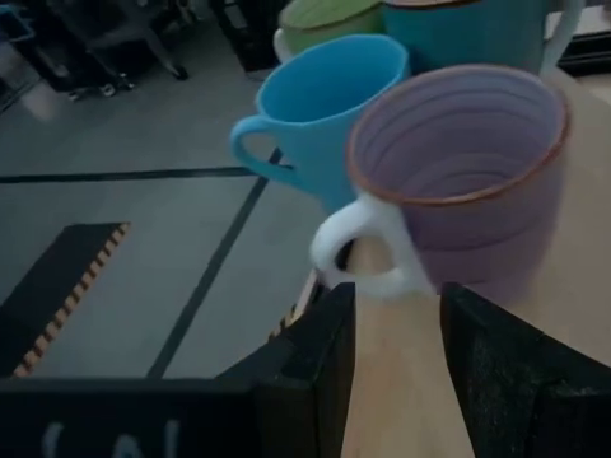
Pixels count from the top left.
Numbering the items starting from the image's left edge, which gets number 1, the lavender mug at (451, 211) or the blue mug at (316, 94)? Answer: The blue mug
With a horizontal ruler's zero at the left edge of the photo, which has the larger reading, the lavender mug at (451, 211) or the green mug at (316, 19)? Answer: The lavender mug
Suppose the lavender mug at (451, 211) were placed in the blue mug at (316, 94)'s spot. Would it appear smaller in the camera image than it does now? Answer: Yes
